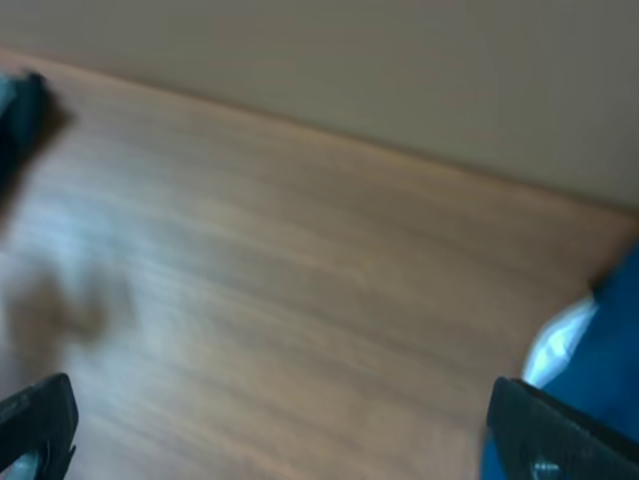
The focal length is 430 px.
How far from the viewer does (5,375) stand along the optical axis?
427mm

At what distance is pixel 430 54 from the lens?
39.8 centimetres

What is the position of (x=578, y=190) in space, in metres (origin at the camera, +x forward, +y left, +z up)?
(0.510, -0.295, 0.057)

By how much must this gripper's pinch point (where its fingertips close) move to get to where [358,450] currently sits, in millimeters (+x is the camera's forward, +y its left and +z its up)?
(313, -43, -162)

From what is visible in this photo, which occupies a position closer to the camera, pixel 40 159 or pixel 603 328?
pixel 603 328

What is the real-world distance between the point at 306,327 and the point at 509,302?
0.21 metres

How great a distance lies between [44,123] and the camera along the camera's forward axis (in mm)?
557

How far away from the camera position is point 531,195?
0.52m

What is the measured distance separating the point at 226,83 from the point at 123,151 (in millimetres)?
160

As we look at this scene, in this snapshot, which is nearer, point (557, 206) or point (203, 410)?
point (203, 410)

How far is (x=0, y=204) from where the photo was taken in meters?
0.51

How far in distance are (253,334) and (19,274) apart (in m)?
0.28

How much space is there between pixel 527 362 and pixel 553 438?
0.41m

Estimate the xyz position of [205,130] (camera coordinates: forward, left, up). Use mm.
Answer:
(554, 149, 143)

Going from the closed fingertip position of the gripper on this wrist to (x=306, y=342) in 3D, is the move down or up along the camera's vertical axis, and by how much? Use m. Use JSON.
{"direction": "down", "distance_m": 0.071}

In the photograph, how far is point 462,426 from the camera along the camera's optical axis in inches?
16.49

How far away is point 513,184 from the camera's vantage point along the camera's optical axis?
526 millimetres

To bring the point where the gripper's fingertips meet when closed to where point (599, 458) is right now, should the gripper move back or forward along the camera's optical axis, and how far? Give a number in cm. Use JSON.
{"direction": "back", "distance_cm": 2.8}

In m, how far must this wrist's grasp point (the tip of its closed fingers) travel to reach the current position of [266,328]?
0.36

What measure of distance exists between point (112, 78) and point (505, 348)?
1.982 feet

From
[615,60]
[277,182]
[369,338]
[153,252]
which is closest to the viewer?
[615,60]

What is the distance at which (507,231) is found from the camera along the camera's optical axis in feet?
1.64

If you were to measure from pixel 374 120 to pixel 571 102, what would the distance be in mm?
196

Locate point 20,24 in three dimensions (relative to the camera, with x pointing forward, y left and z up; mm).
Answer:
(549, 402, 290)

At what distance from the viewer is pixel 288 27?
16.45 inches

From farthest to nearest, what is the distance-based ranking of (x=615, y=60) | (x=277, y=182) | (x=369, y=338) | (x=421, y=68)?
(x=277, y=182)
(x=369, y=338)
(x=421, y=68)
(x=615, y=60)

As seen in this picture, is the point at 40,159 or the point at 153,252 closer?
the point at 153,252
